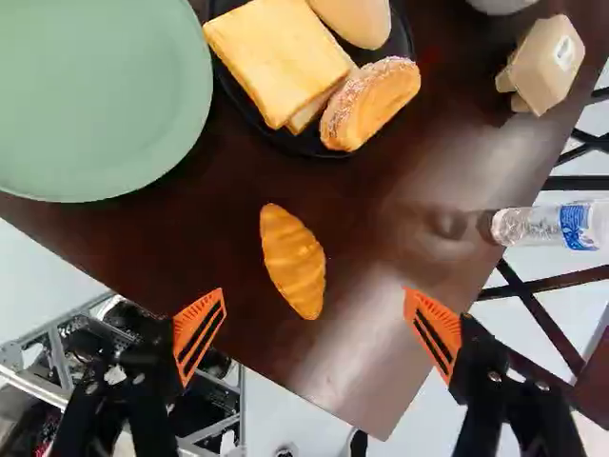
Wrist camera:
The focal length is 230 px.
the green plate at (95, 95) camera distance: 22 centimeters.
3D distance between the croissant at (293, 262) and the spot at pixel (553, 109): 55 centimeters.
the spot at pixel (86, 222) or the spot at pixel (433, 371) farther away: The spot at pixel (433, 371).
the black plate at (275, 135) depth (from camera): 26 centimeters.
range to the spot at pixel (553, 109): 40 centimeters.
depth at the croissant at (293, 262): 24 centimeters.
